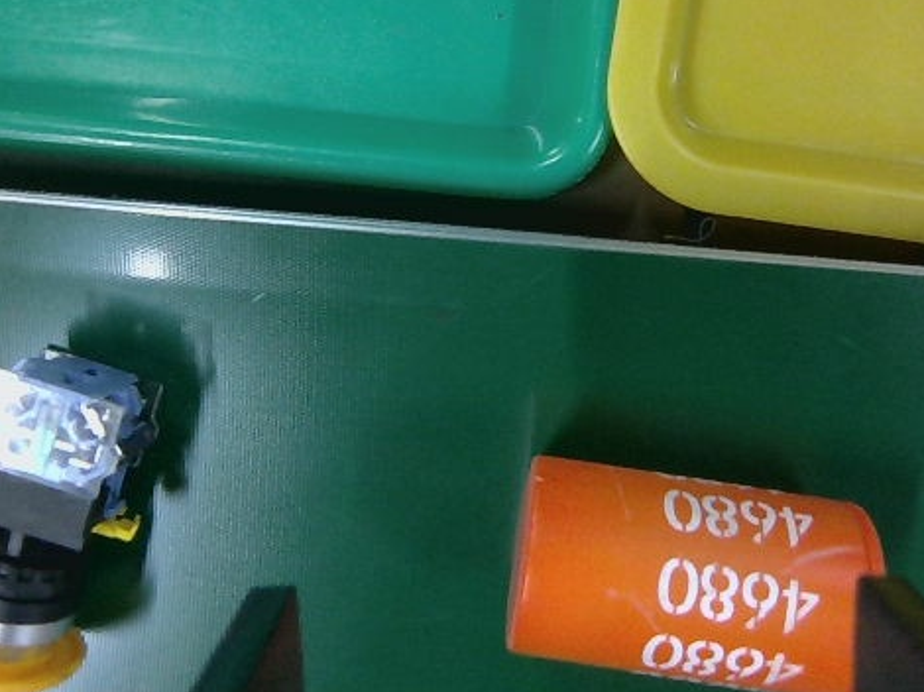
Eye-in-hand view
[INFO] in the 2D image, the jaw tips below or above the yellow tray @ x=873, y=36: below
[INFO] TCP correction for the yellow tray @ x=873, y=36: right 10 cm, up 12 cm
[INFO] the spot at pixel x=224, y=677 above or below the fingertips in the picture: below
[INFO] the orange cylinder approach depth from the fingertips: 4 cm
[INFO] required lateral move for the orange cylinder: right
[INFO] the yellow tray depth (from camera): 29 cm
